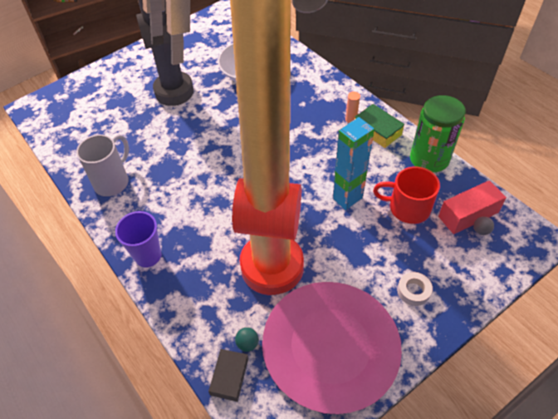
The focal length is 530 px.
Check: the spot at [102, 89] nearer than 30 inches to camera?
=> No.
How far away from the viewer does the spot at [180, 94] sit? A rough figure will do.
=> Roughly 48 inches from the viewpoint.
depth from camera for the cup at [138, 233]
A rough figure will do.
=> It's about 38 inches away.
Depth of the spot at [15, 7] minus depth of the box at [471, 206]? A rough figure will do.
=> The gap is 51 inches.
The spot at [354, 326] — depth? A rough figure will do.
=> The spot at [354, 326] sits about 35 inches away.
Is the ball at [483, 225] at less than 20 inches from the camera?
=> No.
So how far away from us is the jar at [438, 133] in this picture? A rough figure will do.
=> About 39 inches from the camera.
